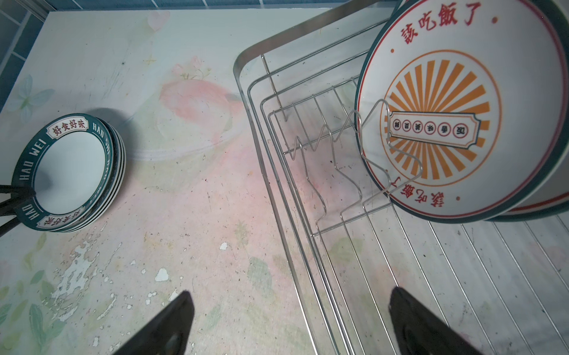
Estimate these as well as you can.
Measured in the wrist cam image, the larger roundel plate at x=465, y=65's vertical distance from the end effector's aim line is 10 cm up.
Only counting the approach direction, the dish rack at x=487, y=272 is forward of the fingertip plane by 10 cm.
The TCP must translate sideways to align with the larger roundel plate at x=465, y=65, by 13 cm right.
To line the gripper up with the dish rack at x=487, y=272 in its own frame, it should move 23 cm right and 10 cm down.
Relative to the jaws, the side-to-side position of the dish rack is 23 cm right.
